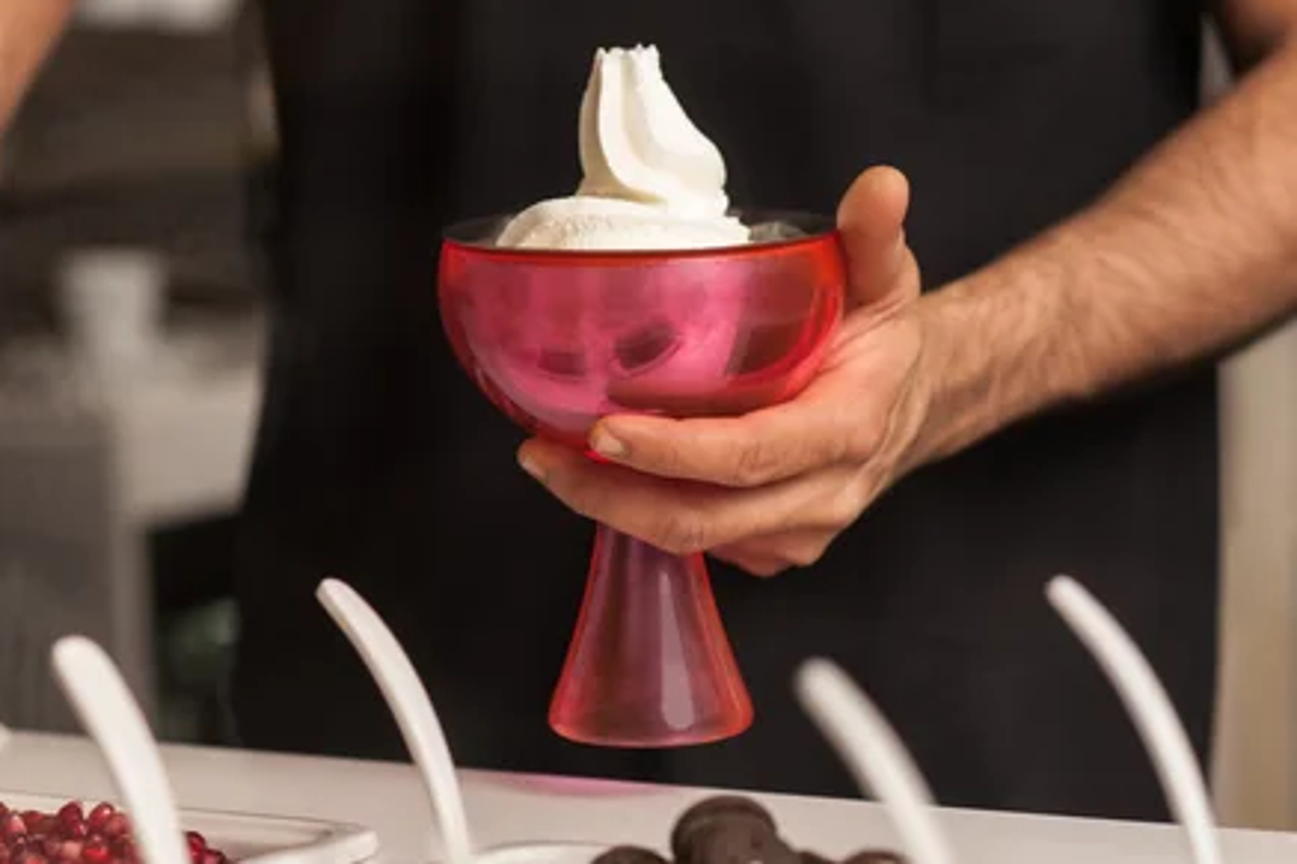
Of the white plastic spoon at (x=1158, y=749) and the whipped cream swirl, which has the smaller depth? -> the white plastic spoon
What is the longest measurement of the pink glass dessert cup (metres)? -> 0.14m
